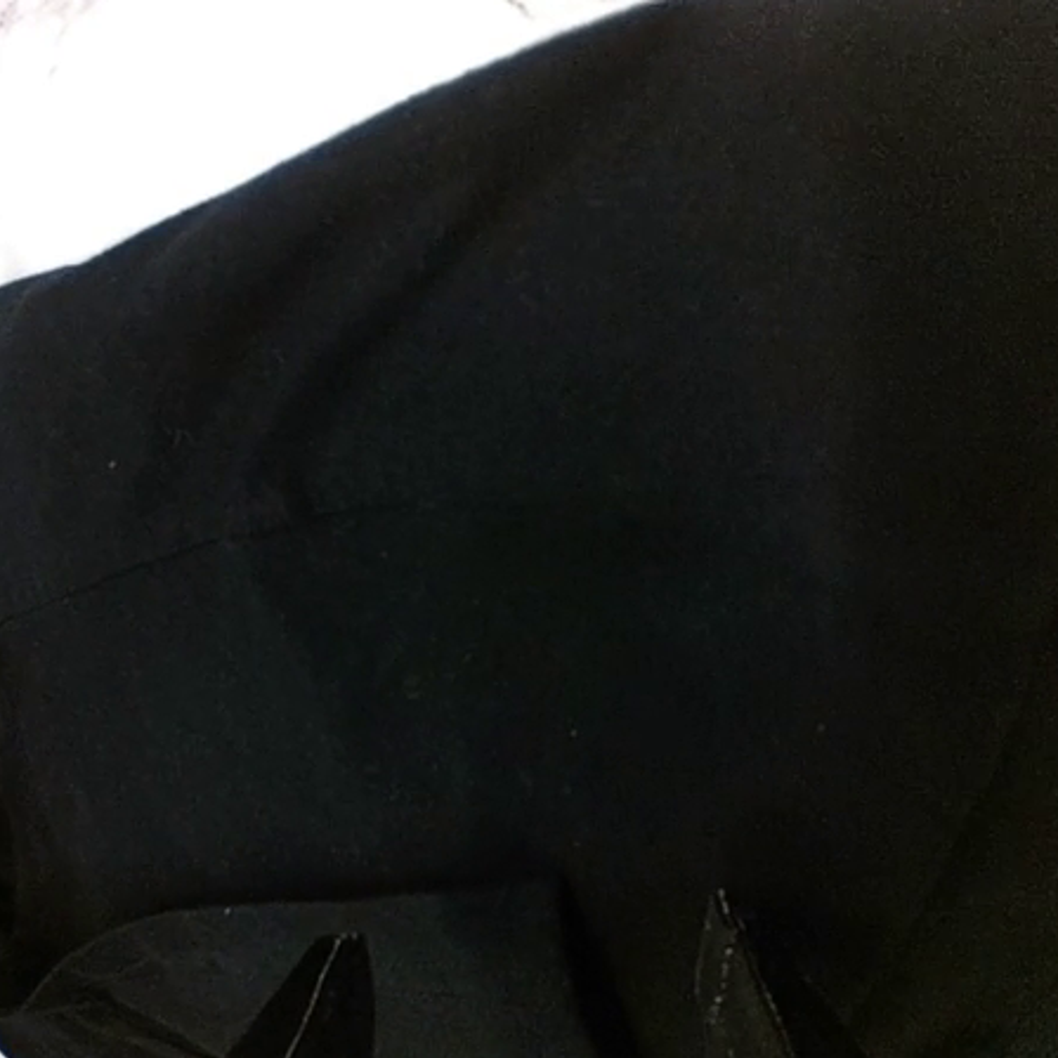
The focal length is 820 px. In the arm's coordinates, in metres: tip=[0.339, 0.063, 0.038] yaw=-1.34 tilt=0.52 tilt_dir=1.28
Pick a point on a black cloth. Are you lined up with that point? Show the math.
Black cloth: pixel (598, 473)
Where the gripper would land: (578, 891)
Offset right in the picture ≈ 0.003 m
Offset up in the picture ≈ 0.060 m
Picture right, in the arm's axes = (cos(yaw), sin(yaw)) = (cos(-1.34), sin(-1.34)) = (0.229, -0.973)
Picture up, in the arm's axes = (-sin(yaw), cos(yaw)) = (0.973, 0.229)
Move = offset right × picture right + offset up × picture up = 0.003 × (0.229, -0.973) + 0.060 × (0.973, 0.229) = (0.059, 0.011) m
New position = tip + move = (0.339, 0.063) + (0.059, 0.011) = (0.398, 0.074) m
Distance to move = √(0.059² + 0.011²) = 0.060 m
Lined up (within 0.02 m)? 0.060 ≥ 0.02, so no
